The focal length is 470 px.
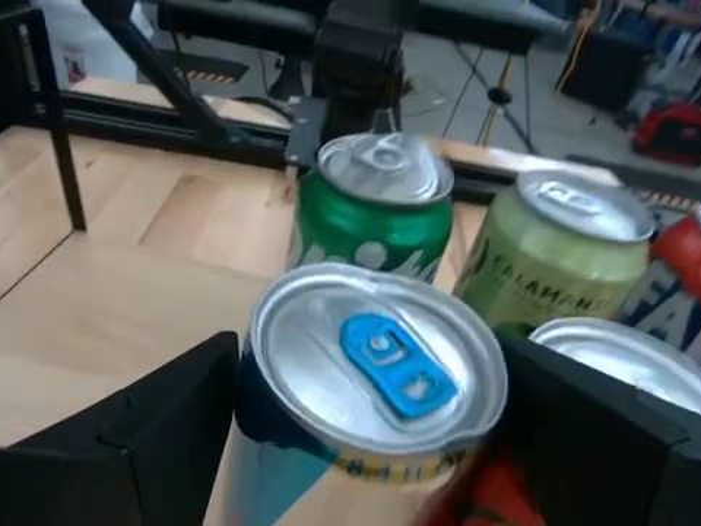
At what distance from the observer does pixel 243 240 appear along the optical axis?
1.333 ft

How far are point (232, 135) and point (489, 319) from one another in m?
0.385

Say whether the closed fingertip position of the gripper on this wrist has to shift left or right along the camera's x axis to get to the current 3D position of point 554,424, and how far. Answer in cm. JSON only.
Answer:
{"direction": "right", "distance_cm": 3.0}

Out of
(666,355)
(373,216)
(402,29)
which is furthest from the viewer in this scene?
(402,29)

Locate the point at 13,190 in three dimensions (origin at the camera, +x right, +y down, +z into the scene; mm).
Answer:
(-295, -63, 395)

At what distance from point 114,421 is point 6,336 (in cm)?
22.0

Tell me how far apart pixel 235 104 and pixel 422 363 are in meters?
0.587

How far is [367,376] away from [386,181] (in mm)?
105

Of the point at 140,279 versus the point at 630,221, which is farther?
the point at 140,279

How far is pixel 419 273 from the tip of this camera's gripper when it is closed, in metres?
0.078

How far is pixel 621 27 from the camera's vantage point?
13.384ft

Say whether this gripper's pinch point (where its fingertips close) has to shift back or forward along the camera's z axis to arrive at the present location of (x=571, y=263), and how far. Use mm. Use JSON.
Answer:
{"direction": "forward", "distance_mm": 71}

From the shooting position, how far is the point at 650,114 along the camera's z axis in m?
3.337

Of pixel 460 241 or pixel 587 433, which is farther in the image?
pixel 460 241

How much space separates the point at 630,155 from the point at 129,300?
362.3 cm

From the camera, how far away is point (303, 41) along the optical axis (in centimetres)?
84.8

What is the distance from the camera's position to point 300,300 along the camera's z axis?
0.299ft

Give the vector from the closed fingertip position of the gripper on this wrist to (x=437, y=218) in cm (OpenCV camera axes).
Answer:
(2.8, -3.6, 6.9)

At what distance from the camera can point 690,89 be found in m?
3.764

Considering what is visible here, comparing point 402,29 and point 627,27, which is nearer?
point 402,29

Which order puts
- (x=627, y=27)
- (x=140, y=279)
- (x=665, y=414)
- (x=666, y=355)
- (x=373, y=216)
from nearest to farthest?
(x=665, y=414), (x=666, y=355), (x=373, y=216), (x=140, y=279), (x=627, y=27)

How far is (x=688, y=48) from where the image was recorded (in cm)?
386.1

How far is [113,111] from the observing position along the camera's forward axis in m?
0.517

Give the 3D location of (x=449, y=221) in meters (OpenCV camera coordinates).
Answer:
(0.038, -0.016, 0.187)

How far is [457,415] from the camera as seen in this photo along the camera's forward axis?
0.083m

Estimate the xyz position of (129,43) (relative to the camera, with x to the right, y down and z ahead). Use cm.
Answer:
(-20.9, -20.8, 43.5)

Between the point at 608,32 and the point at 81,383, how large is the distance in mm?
4562
